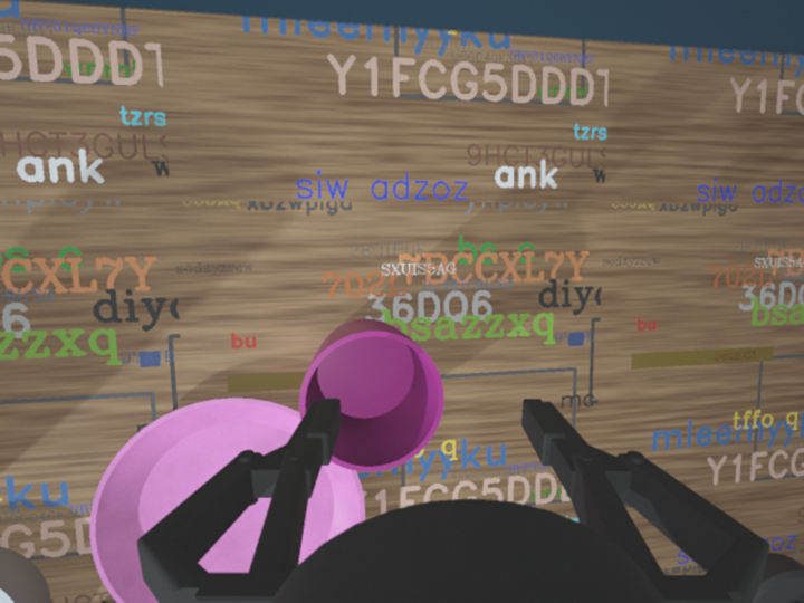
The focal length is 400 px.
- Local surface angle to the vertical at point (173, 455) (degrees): 89
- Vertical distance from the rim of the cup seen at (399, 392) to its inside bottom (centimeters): 5.3
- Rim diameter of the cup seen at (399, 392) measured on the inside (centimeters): 6.0
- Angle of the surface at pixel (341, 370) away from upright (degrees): 90
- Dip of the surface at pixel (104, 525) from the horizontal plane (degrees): 40
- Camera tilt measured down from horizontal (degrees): 80
